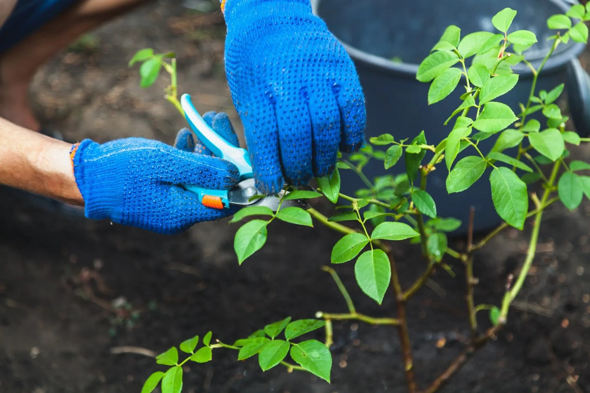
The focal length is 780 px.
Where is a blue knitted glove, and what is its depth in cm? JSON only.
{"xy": [151, 181], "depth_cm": 71.7}
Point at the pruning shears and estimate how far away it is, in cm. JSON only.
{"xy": [236, 159], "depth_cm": 74.2}
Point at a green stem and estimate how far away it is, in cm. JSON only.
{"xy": [530, 251], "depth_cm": 84.2}
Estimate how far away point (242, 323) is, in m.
0.982
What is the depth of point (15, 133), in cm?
78.7
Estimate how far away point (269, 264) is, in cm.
106.5
